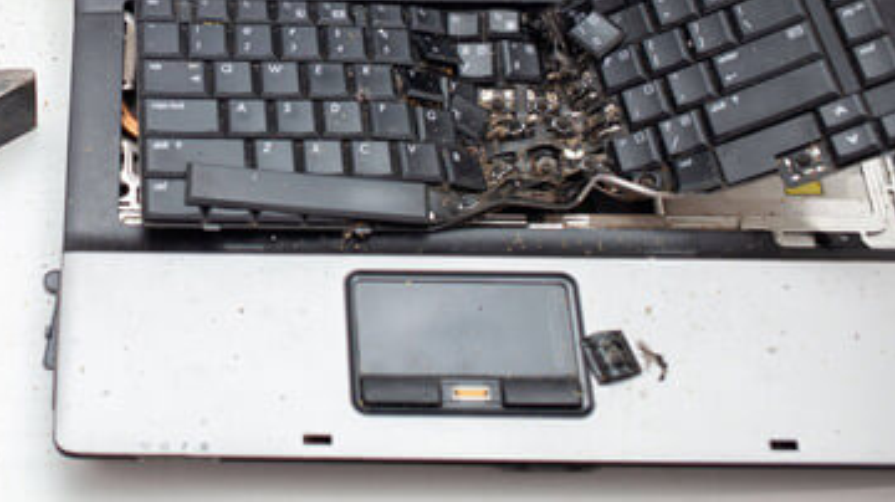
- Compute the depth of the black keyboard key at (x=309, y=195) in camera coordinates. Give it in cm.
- 70.6 cm
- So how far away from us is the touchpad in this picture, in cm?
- 69.6 cm
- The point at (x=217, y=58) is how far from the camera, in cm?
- 74.1 cm
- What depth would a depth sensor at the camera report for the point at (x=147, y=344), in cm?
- 69.3 cm
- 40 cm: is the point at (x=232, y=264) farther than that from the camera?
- yes
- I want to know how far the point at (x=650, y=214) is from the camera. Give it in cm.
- 72.6 cm
